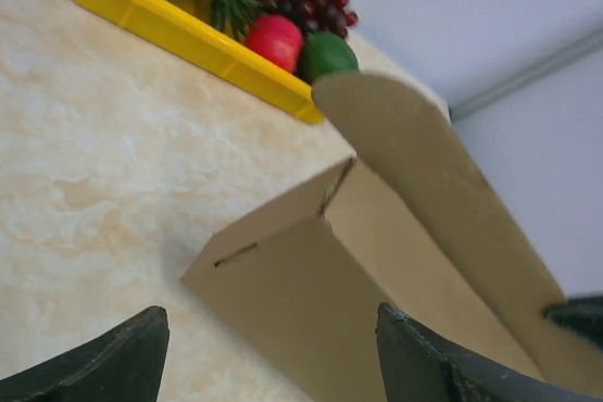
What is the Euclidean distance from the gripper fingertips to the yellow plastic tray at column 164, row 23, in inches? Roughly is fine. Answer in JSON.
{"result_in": 16}
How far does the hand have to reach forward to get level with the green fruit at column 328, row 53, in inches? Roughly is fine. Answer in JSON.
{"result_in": 17}
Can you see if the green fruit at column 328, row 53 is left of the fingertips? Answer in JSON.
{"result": false}
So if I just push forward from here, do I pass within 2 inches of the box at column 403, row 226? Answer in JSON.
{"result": false}
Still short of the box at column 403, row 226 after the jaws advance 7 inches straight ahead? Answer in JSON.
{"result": false}
